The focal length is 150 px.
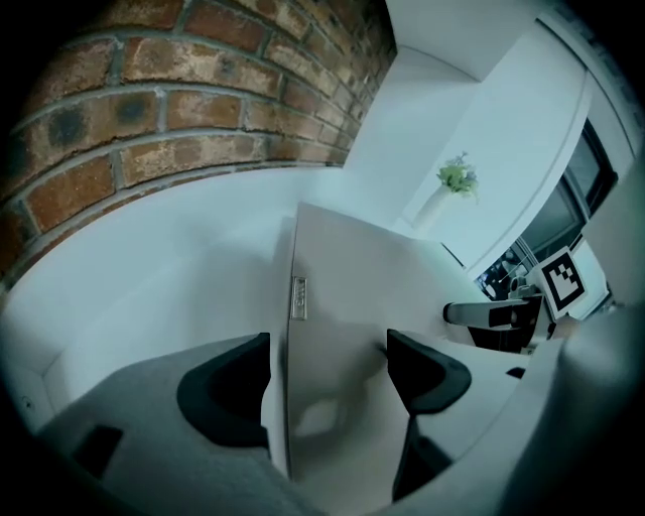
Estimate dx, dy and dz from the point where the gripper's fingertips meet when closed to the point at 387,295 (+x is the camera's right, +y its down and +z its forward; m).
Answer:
(0.040, -0.024, 0.006)

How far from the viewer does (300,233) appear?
0.13m

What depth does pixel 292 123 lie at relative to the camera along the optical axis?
0.826ft

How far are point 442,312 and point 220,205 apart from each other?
278 millimetres

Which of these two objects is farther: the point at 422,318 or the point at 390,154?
the point at 390,154

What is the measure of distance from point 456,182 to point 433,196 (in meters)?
0.09

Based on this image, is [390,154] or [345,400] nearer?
[345,400]

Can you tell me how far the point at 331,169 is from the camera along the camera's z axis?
0.38 meters

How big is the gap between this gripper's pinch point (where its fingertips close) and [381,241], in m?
0.10

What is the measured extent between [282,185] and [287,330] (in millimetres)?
244

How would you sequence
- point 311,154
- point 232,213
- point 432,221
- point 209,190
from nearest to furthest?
point 209,190
point 232,213
point 311,154
point 432,221

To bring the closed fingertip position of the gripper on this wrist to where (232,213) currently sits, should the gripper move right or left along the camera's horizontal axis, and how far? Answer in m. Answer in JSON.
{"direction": "left", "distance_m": 0.135}

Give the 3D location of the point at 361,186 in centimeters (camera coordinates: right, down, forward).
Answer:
(10.1, -21.8, 43.2)

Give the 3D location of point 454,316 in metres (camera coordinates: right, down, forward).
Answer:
(0.121, 0.056, 0.117)

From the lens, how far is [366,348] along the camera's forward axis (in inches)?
3.54

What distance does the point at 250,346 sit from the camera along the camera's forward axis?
6.4cm

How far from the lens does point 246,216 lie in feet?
0.65

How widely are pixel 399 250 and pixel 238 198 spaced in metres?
0.22

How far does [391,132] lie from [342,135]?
191mm

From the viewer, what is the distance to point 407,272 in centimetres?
14.3

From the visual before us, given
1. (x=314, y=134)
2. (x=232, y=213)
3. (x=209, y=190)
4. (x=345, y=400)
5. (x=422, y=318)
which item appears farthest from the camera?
(x=314, y=134)

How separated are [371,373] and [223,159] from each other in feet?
1.04

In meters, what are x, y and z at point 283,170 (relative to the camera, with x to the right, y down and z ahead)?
(-0.078, -0.155, 0.241)

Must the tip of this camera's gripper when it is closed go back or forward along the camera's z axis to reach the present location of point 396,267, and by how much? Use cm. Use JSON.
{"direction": "forward", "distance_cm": 3.2}

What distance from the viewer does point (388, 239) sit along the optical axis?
0.17 metres

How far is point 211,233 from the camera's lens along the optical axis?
15.7 cm

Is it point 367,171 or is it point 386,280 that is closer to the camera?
point 386,280
